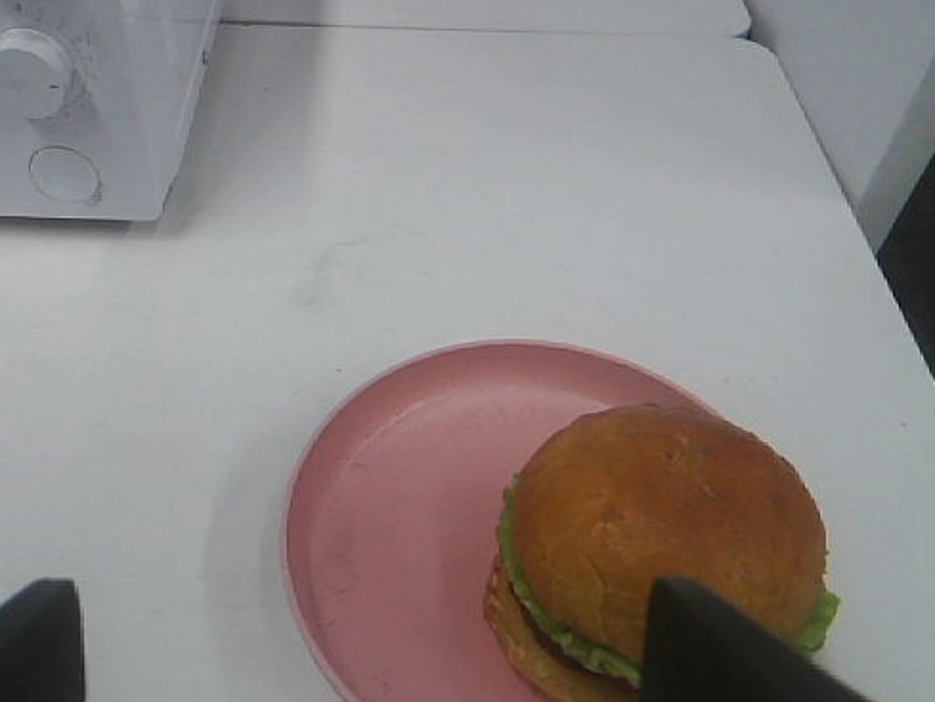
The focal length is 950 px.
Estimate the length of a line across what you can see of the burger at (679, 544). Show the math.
Real size: about 12.2 cm
Endpoints: (495, 635), (804, 484)
Size in pixels = sqrt((804 - 495)^2 + (635 - 484)^2) = 344 px
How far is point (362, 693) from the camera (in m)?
0.362
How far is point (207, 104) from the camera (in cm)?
62.5
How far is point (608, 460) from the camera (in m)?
0.315
